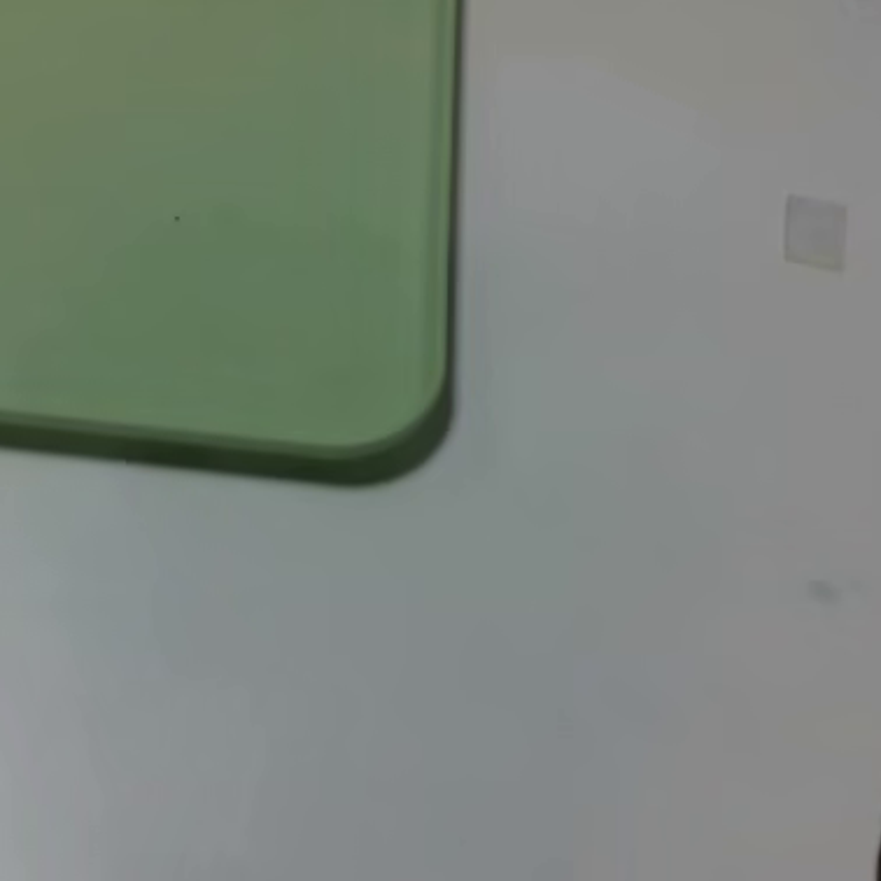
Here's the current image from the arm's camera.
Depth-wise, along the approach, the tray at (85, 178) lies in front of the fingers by 0.332 meters.
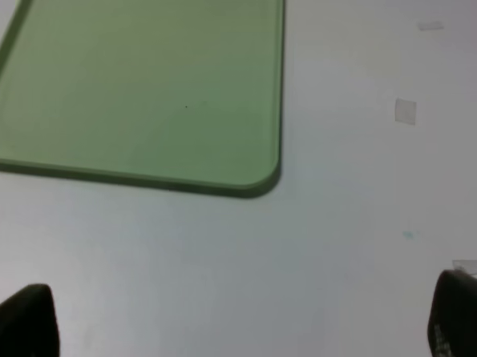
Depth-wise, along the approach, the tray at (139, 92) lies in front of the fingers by 0.332 meters.
